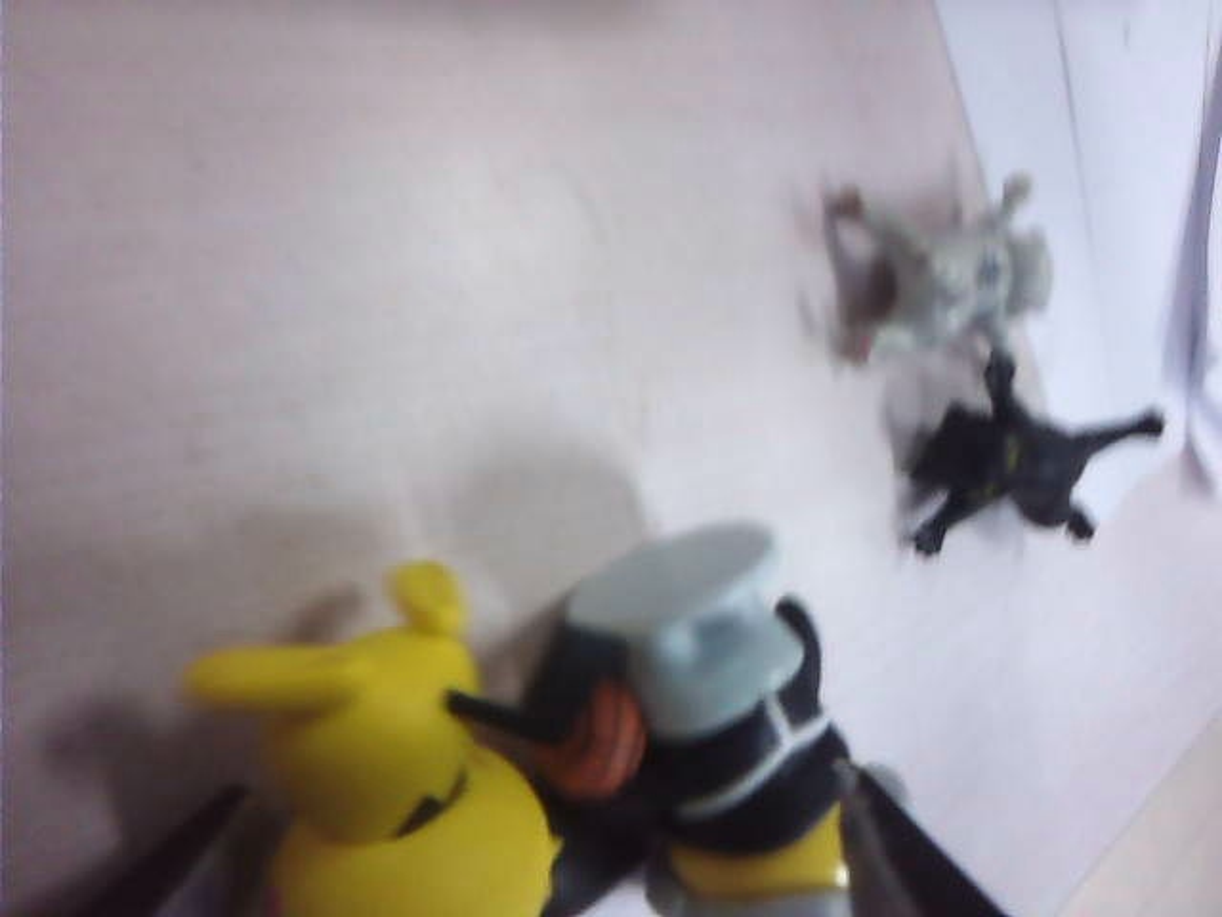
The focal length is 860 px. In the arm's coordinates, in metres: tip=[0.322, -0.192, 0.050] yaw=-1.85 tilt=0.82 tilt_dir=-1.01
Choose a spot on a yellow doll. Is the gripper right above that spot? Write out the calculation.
Yellow doll: pixel (373, 747)
Spot straight below the gripper: (538, 806)
Error right in the picture ~ -0.019 m
Error up in the picture ~ 0.009 m
Picture right, in the arm's axes = (cos(yaw), sin(yaw)) = (cos(-1.85), sin(-1.85)) = (-0.276, -0.961)
Picture up, in the arm's axes = (-sin(yaw), cos(yaw)) = (0.961, -0.276)
Move = error right * picture right + error up * picture up = -0.019 * (-0.276, -0.961) + 0.009 * (0.961, -0.276) = (0.014, 0.016) m
New position = tip + move = (0.322, -0.192) + (0.014, 0.016) = (0.336, -0.176) m
Length of the move = sqrt(0.014**2 + 0.016**2) = 0.021 m
Lined up (within 0.02 m)? 0.021 >= 0.02, so no
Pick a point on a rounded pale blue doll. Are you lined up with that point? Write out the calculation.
Rounded pale blue doll: pixel (697, 629)
Spot straight below the gripper: (538, 806)
Error right in the picture ~ 0.027 m
Error up in the picture ~ 0.017 m
Picture right, in the arm's axes = (cos(yaw), sin(yaw)) = (cos(-1.85), sin(-1.85)) = (-0.276, -0.961)
Picture up, in the arm's axes = (-sin(yaw), cos(yaw)) = (0.961, -0.276)
Move = error right * picture right + error up * picture up = 0.027 * (-0.276, -0.961) + 0.017 * (0.961, -0.276) = (0.009, -0.031) m
New position = tip + move = (0.322, -0.192) + (0.009, -0.031) = (0.331, -0.223) m
Length of the move = sqrt(0.009**2 + (-0.031)**2) = 0.032 m
Lined up (within 0.02 m)? 0.032 >= 0.02, so no
